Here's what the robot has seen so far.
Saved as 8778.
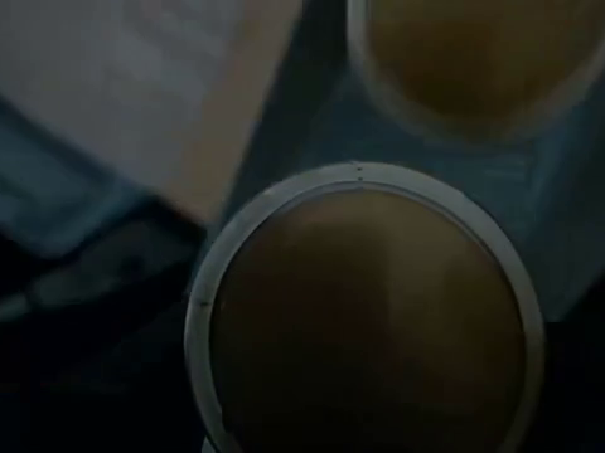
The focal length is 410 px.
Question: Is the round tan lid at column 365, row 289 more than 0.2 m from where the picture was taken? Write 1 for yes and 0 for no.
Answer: 0

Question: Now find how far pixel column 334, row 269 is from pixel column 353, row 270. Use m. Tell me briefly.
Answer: Looks like 0.003 m.

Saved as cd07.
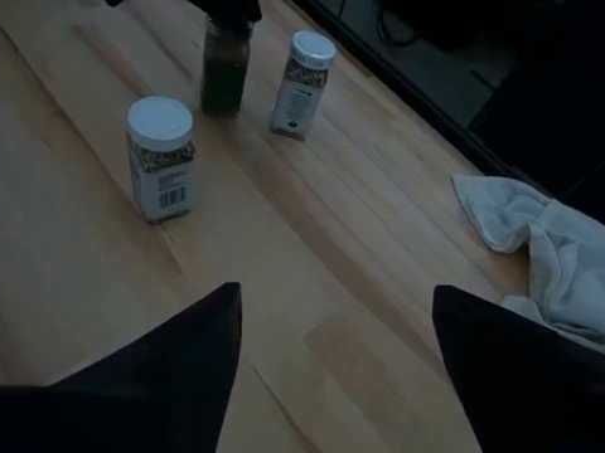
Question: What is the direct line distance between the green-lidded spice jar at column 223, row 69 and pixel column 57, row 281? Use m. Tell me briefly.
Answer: Approximately 0.243 m.

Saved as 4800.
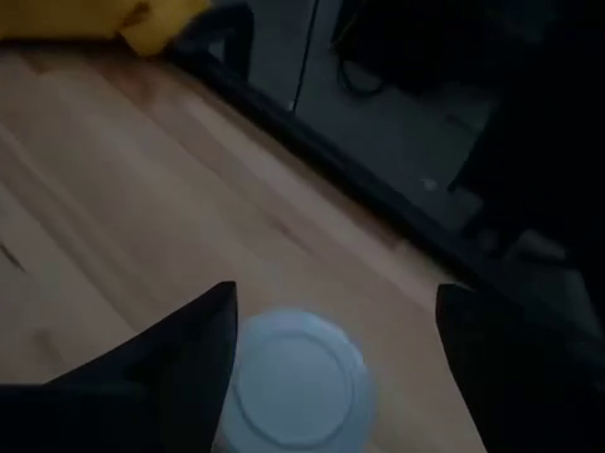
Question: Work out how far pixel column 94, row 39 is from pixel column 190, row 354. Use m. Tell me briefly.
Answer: 0.381 m

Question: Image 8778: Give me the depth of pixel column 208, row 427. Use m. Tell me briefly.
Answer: It's about 0.072 m away.

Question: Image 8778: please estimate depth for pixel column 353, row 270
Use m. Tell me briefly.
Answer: I'd say 0.074 m.

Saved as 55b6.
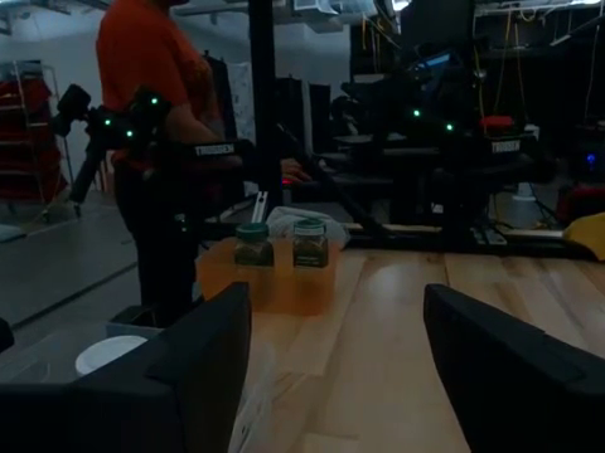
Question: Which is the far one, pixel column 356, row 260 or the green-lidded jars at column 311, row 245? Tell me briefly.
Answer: I'd go with pixel column 356, row 260.

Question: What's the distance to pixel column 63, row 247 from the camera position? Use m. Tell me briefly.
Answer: Roughly 3.540 m from the viewpoint.

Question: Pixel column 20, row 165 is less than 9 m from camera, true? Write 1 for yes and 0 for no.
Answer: 1

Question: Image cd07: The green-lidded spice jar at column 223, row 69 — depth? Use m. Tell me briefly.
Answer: Roughly 0.403 m from the viewpoint.

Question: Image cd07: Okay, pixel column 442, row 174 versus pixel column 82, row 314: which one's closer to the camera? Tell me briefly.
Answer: pixel column 82, row 314

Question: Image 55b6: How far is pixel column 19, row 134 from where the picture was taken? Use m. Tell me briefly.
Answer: About 4.120 m.

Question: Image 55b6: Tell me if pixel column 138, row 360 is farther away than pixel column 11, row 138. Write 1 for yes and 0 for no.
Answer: 0

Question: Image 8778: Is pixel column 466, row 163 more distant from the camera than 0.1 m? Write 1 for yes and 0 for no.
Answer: 1

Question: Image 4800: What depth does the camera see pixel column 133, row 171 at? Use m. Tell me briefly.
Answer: Around 0.288 m.

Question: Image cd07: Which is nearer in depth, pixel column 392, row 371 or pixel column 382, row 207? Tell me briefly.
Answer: Should be pixel column 392, row 371.

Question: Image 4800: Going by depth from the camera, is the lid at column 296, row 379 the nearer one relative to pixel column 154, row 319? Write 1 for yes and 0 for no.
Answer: 1

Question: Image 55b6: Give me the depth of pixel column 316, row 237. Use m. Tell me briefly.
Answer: The camera is 0.557 m from pixel column 316, row 237.

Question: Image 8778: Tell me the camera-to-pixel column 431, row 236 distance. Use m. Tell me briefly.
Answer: Looks like 0.074 m.

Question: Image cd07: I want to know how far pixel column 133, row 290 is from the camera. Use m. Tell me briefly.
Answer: Approximately 0.331 m.

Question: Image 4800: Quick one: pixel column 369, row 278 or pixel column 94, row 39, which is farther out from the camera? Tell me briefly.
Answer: Pixel column 94, row 39 lies farther out.

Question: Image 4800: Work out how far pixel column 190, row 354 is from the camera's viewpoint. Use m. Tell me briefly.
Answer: Somewhere near 0.073 m.

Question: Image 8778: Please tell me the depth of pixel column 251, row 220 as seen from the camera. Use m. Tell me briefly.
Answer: It's roughly 0.075 m from the lens.

